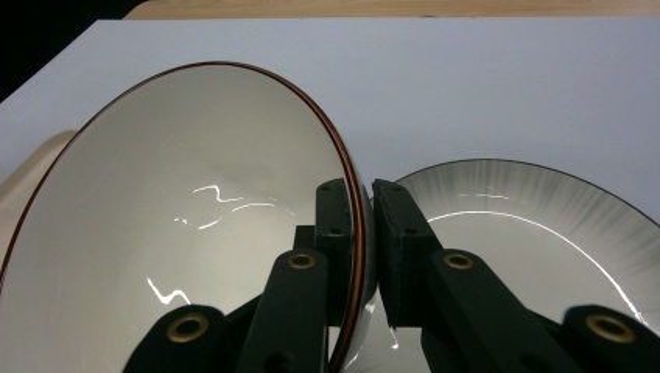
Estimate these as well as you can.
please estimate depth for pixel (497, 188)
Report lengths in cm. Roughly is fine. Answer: Approximately 20 centimeters
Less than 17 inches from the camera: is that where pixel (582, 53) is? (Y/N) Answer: Y
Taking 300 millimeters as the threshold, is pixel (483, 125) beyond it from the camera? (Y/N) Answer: N
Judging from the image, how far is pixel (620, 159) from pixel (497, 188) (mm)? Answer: Approximately 91 millimeters
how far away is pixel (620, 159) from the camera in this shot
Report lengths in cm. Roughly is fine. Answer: Approximately 21 centimeters
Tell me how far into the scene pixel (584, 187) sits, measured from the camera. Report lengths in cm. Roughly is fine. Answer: Approximately 18 centimeters
